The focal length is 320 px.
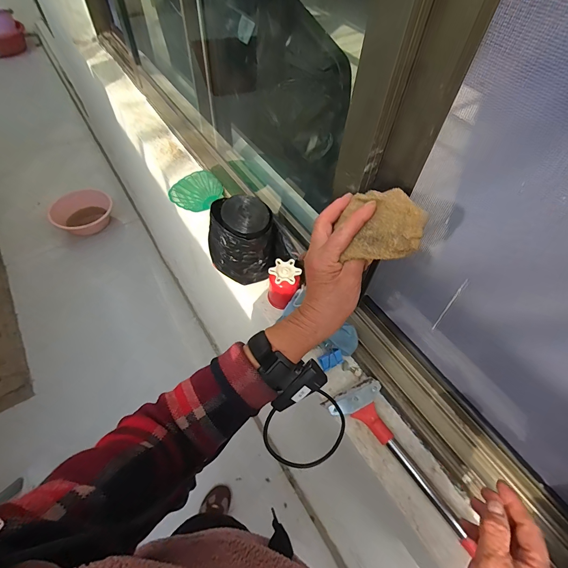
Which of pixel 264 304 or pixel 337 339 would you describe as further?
pixel 264 304

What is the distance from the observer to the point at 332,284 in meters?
0.317

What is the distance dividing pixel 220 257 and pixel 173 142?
0.470m

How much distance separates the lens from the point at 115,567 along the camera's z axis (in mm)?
166

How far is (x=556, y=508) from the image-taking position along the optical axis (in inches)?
15.86

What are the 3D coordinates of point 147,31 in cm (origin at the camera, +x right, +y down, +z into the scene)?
(-37.8, -70.1, 88.6)

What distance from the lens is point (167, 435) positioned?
29.4cm

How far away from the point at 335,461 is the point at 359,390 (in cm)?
66.4

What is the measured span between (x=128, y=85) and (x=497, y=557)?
4.545 ft

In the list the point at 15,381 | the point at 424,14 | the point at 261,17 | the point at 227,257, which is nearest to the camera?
the point at 424,14

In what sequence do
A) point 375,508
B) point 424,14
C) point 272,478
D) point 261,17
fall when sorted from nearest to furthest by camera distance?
point 424,14
point 375,508
point 272,478
point 261,17

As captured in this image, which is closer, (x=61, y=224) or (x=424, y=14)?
(x=424, y=14)

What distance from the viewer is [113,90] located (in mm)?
1033

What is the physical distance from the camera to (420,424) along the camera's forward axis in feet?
1.592

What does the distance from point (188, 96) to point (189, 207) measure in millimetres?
498

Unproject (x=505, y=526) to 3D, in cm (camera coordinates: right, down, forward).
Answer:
(19.4, 21.2, 27.9)

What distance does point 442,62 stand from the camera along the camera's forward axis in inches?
10.69

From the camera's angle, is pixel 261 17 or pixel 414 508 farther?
pixel 261 17

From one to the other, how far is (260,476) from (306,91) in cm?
154.8

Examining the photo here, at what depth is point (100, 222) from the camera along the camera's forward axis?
176.8 centimetres

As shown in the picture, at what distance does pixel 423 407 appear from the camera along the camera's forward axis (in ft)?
1.628

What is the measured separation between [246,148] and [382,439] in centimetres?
75.7

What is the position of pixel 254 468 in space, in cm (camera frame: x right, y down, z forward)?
(-10.0, 63.8, 110.7)
